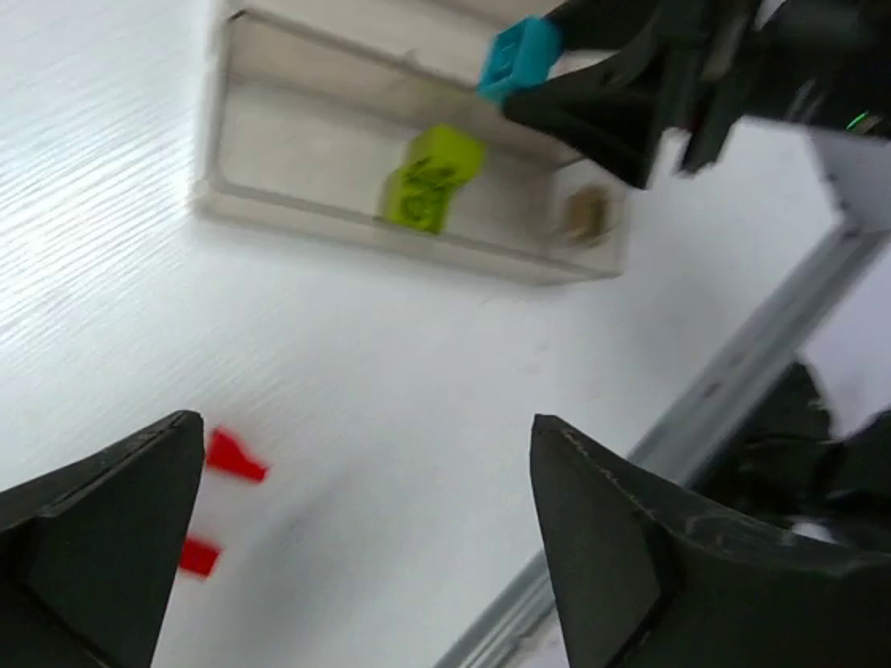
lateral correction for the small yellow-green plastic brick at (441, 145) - right
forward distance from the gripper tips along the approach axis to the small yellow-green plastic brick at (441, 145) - 22.0 centimeters
